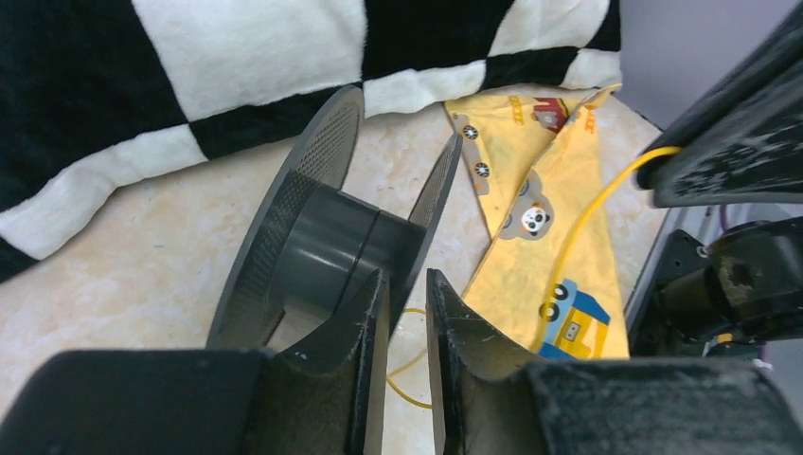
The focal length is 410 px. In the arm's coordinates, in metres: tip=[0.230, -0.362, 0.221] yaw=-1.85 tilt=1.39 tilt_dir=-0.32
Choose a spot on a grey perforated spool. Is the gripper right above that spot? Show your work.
Grey perforated spool: at (322, 237)
Where the gripper would land: (399, 295)
Error right in the image: about -0.033 m
Error up in the image: about 0.037 m
Image right, in the arm's axes = (cos(yaw), sin(yaw)) = (cos(-1.85), sin(-1.85)) = (-0.276, -0.961)
Image up, in the arm's axes = (-sin(yaw), cos(yaw)) = (0.961, -0.276)
Move = error right * image right + error up * image up = -0.033 * (-0.276, -0.961) + 0.037 * (0.961, -0.276) = (0.045, 0.022) m
Target = tip + move = (0.230, -0.362) + (0.045, 0.022) = (0.275, -0.340) m
Length of the move = sqrt(0.045^2 + 0.022^2) = 0.050 m
Lined up (within 0.02 m)? 0.050 >= 0.02, so no
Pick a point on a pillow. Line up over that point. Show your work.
Pillow: at (151, 85)
Where the gripper would land: (399, 295)
Error right in the image: about -0.158 m
Error up in the image: about 0.164 m
Image right, in the arm's axes = (cos(yaw), sin(yaw)) = (cos(-1.85), sin(-1.85)) = (-0.276, -0.961)
Image up, in the arm's axes = (-sin(yaw), cos(yaw)) = (0.961, -0.276)
Move = error right * image right + error up * image up = -0.158 * (-0.276, -0.961) + 0.164 * (0.961, -0.276) = (0.201, 0.107) m
Target = tip + move = (0.230, -0.362) + (0.201, 0.107) = (0.431, -0.255) m
Length of the move = sqrt(0.201^2 + 0.107^2) = 0.228 m
Lined up to begin with (within 0.02 m)? 0.228 >= 0.02, so no
